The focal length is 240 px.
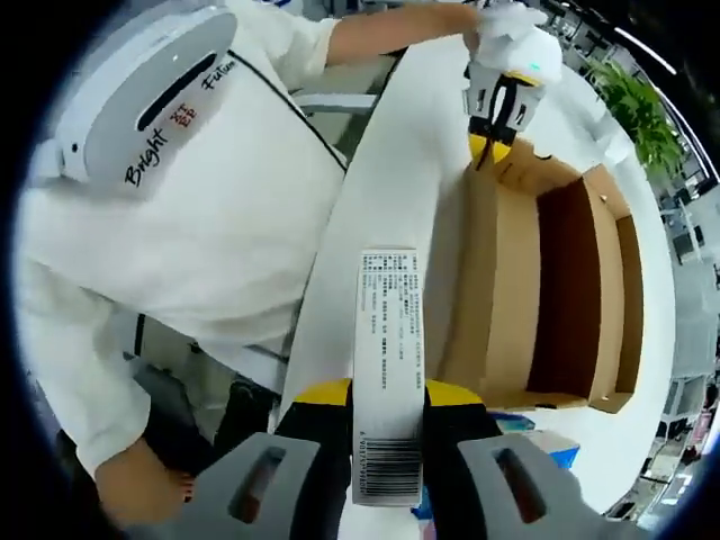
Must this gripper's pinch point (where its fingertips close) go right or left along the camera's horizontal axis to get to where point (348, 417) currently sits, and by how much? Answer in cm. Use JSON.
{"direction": "left", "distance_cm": 2.3}

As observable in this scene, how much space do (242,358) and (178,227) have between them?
0.240 meters

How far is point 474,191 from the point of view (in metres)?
0.253

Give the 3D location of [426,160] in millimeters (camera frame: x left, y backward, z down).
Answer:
(-65, -295, -157)

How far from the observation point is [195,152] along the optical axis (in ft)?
0.434

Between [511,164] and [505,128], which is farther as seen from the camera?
[511,164]

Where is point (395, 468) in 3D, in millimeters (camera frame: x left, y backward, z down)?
(-6, -69, 75)

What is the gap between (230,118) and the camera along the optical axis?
0.496 feet

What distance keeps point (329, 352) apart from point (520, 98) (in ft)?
1.086

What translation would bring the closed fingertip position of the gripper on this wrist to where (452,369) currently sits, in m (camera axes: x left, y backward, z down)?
(-0.060, -0.082, 0.037)

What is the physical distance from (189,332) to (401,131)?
0.408m

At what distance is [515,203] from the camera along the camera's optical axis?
0.956ft

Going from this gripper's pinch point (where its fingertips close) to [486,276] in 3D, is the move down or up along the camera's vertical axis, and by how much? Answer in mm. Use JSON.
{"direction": "up", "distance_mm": 54}

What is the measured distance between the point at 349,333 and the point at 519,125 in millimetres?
287

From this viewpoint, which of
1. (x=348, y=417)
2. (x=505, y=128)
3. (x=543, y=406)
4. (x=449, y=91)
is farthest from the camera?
(x=449, y=91)

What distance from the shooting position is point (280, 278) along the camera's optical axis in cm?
23.3

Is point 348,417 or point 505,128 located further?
point 505,128

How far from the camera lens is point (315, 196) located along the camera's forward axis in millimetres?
247

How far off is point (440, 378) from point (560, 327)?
0.165 metres

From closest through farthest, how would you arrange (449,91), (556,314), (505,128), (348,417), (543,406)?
1. (348,417)
2. (543,406)
3. (505,128)
4. (556,314)
5. (449,91)

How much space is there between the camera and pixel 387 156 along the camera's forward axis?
0.954 ft

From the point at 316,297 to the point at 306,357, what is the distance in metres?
0.064

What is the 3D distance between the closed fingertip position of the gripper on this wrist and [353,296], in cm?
12.8

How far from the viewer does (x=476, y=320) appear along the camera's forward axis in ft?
0.610

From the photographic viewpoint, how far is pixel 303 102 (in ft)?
1.315

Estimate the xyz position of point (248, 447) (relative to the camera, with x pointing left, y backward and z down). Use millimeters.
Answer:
(39, -48, 51)

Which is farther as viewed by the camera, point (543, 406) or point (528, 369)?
point (528, 369)
